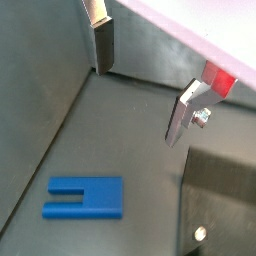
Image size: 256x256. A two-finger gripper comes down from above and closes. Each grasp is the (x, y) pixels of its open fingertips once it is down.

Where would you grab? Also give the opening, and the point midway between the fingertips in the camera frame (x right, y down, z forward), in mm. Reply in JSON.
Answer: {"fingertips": [[81, 231], [88, 173]], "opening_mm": 60, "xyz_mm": [-54, 72, 210]}

